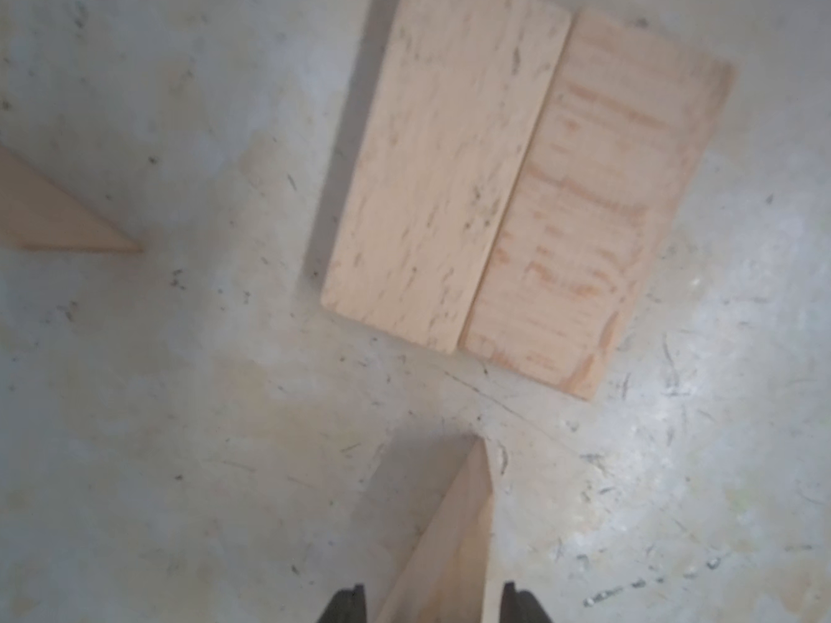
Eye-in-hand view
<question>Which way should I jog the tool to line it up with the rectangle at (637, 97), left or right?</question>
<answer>right</answer>
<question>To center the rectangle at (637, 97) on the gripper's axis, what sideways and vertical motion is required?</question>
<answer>0.038 m right; 0.093 m up</answer>
